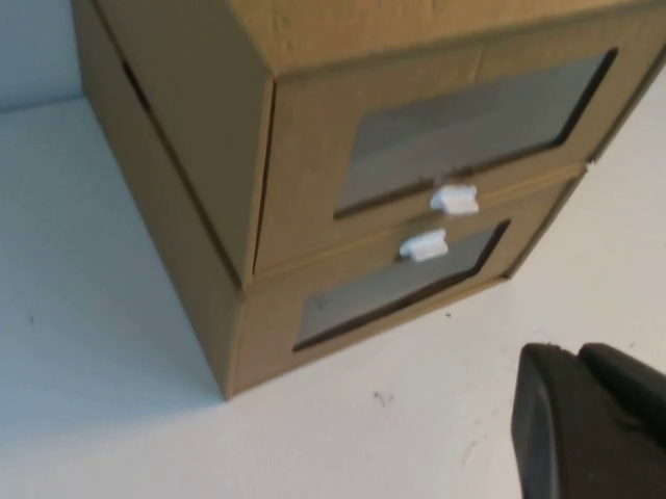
The depth of the spot at pixel 311,477 is 434 mm.
The spot at pixel 18,367 sits 441 mm from the camera.
Of the spot at pixel 443,283 and the spot at pixel 368,282, the one farther from the camera is the spot at pixel 443,283.
The spot at pixel 57,186 is at a depth of 533 mm.
